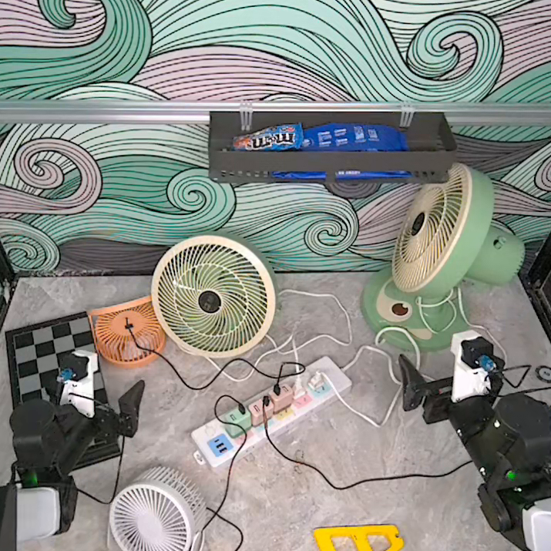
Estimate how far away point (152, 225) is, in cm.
118.7
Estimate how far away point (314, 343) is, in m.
1.087
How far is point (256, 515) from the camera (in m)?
0.891
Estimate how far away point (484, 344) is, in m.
0.700
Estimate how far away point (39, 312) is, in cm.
116.9
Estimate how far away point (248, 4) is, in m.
0.858
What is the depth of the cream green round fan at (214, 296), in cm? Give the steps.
True size: about 23.0 cm
Edge pixels: (214, 235), (214, 358)
Apparent size = 358 - 235 = 123 px
Focal length: about 560 px
Distance from the camera = focal length * true size / apparent size = 560 * 23.0 / 123 = 104.7 cm
